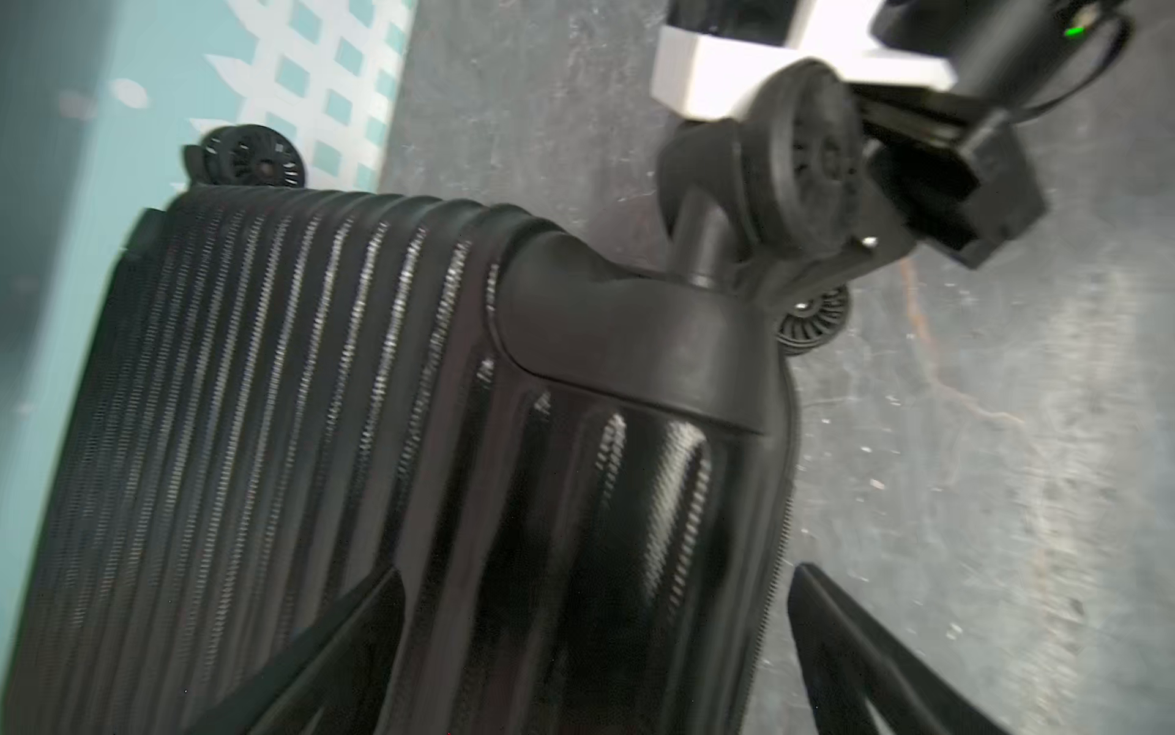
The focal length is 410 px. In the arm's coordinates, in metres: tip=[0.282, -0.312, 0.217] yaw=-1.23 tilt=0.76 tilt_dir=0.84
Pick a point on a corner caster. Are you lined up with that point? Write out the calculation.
Corner caster: pixel (800, 153)
Spot straight below the gripper: (718, 491)
Error right in the image ≈ 0.053 m
Error up in the image ≈ 0.101 m
Image right, in the arm's axes = (cos(yaw), sin(yaw)) = (cos(-1.23), sin(-1.23)) = (0.334, -0.942)
Image up, in the arm's axes = (-sin(yaw), cos(yaw)) = (0.942, 0.334)
Move = error right × image right + error up × image up = 0.053 × (0.334, -0.942) + 0.101 × (0.942, 0.334) = (0.113, -0.016) m
Target = tip + move = (0.282, -0.312) + (0.113, -0.016) = (0.395, -0.328) m
Length of the move = √(0.113² + (-0.016)²) = 0.114 m
Lined up (within 0.02 m)? 0.114 ≥ 0.02, so no
